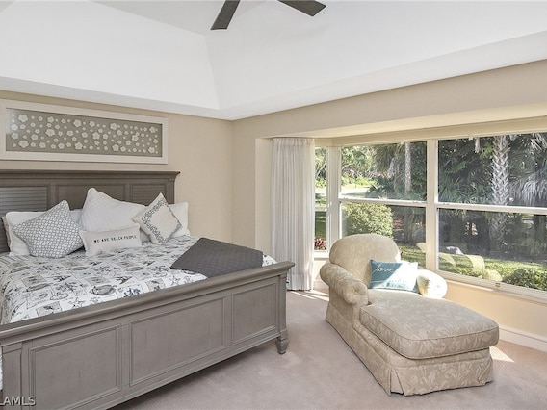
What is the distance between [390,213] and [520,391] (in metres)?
2.27

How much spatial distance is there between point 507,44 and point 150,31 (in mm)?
2881

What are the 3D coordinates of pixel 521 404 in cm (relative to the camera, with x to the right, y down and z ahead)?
(159, 128, 240)

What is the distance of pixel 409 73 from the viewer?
2.79 metres

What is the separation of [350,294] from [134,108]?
3069 millimetres

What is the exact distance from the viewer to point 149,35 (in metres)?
3.48

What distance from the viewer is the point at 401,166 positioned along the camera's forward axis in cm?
434

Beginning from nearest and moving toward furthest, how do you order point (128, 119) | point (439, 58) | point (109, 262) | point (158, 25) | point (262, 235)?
point (439, 58)
point (109, 262)
point (158, 25)
point (128, 119)
point (262, 235)

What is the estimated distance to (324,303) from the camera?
4372 millimetres

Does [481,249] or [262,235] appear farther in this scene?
[262,235]

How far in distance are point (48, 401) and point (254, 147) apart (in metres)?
3.52

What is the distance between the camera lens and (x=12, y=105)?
3430 mm

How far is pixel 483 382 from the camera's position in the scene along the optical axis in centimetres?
261

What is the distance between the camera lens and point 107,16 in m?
3.22

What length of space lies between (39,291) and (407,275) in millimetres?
2913

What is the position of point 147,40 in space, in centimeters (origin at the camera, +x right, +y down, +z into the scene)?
(-117, -153, 351)

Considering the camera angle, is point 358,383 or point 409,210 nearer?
point 358,383

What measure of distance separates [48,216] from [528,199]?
4.22m

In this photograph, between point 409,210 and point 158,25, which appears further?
point 409,210

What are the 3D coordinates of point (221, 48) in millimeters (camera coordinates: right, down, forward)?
(-512, -1556, 3737)

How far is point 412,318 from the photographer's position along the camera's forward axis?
8.71 feet

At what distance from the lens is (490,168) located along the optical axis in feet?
11.7

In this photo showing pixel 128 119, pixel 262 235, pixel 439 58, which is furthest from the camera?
pixel 262 235
